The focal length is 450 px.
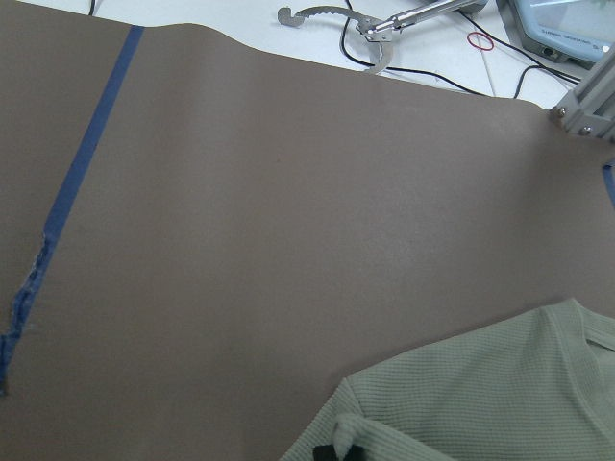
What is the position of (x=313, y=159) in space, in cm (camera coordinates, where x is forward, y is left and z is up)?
(31.6, -0.4, 5.2)

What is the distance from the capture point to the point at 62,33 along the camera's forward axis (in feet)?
1.085

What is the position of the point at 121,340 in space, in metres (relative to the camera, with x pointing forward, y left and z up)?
(0.223, 0.093, -0.054)

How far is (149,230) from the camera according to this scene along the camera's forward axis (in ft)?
0.849

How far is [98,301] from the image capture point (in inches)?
9.10

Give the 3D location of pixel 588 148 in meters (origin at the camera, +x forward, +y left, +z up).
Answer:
(0.389, -0.245, 0.074)

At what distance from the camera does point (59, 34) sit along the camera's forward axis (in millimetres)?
329

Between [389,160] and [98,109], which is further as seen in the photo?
[389,160]

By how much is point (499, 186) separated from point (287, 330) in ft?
0.674

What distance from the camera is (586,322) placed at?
0.290m

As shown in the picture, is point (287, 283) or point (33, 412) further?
point (287, 283)

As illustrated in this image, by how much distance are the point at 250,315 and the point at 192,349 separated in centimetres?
3.5

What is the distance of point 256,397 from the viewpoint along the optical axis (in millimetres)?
222

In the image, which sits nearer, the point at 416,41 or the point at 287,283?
the point at 287,283

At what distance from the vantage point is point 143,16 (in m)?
0.522

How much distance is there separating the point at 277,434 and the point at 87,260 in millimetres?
135

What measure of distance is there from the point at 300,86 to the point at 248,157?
3.51 inches

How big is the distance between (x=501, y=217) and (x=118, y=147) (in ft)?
0.878

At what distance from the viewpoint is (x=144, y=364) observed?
219 mm

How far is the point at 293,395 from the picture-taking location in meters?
0.226

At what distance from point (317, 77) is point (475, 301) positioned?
8.40 inches

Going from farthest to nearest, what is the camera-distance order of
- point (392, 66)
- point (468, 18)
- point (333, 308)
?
1. point (468, 18)
2. point (392, 66)
3. point (333, 308)

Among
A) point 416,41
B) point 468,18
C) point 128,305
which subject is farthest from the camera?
point 468,18
